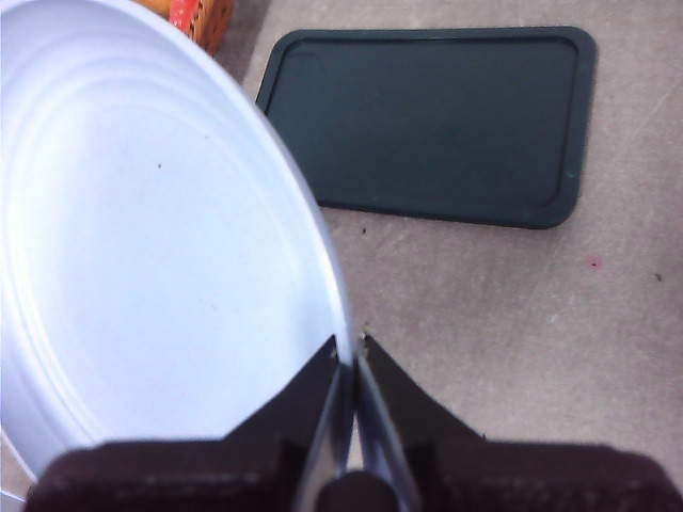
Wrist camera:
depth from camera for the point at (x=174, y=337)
180 mm
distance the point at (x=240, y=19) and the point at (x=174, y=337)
392 mm
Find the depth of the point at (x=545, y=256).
323 mm
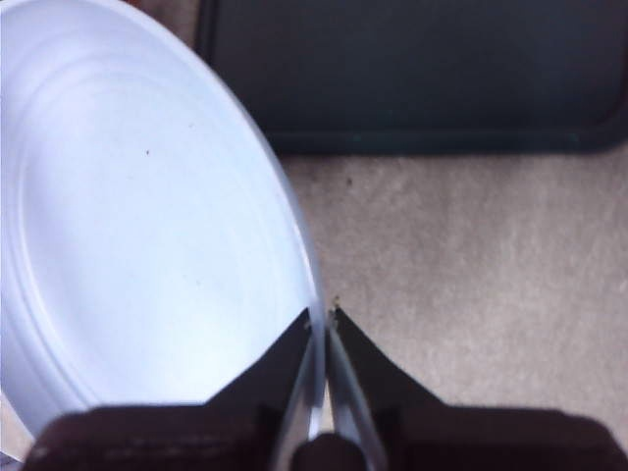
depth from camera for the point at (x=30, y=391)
199 mm
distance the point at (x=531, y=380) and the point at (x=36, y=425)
228 mm
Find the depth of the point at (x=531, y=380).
215 mm
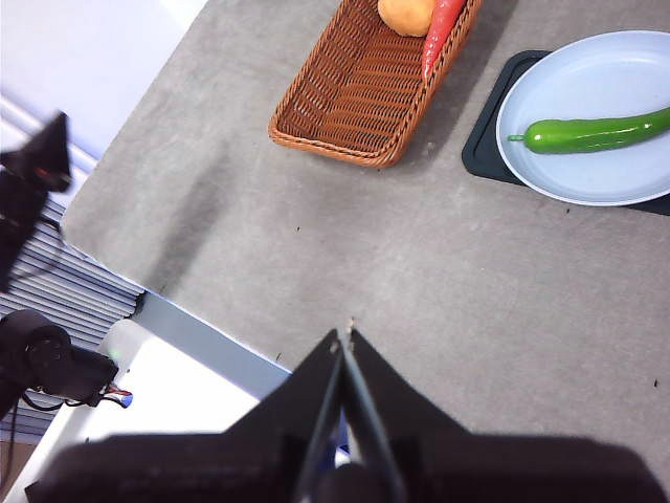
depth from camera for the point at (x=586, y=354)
386 mm
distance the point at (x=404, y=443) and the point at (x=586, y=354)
375 mm
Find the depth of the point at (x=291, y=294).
542 mm
